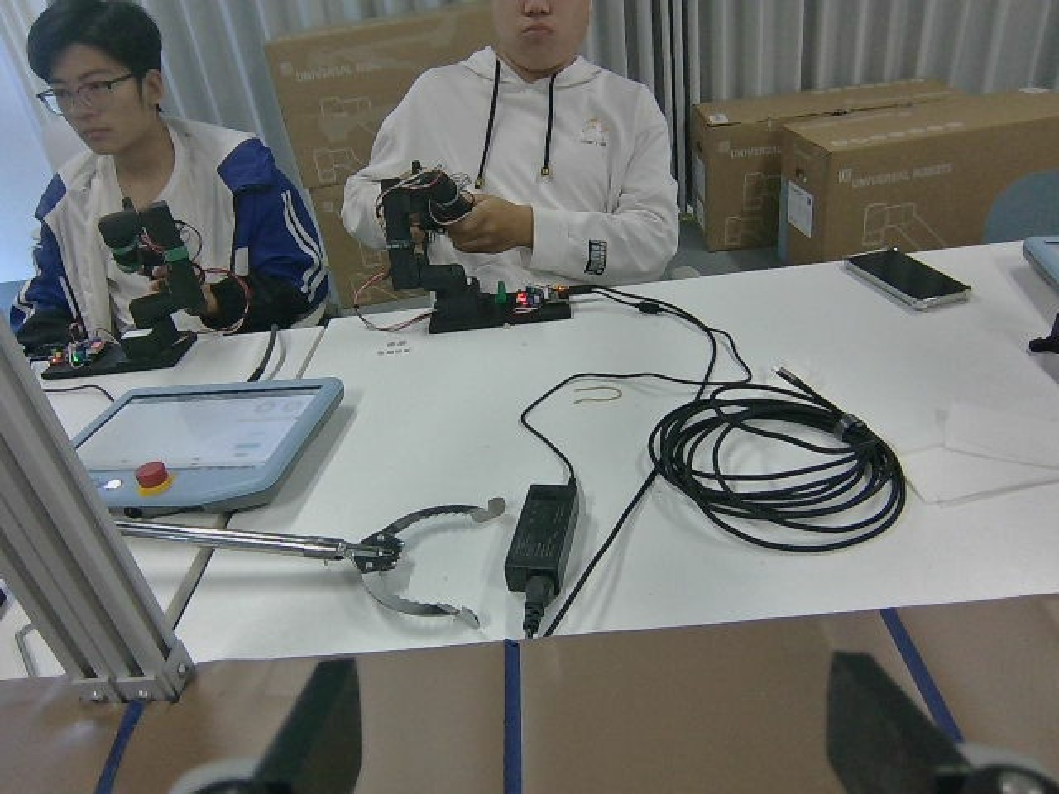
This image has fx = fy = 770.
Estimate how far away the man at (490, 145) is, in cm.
140.9
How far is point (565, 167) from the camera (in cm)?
131.8
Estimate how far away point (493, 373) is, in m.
0.952
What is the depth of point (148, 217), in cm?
101.4
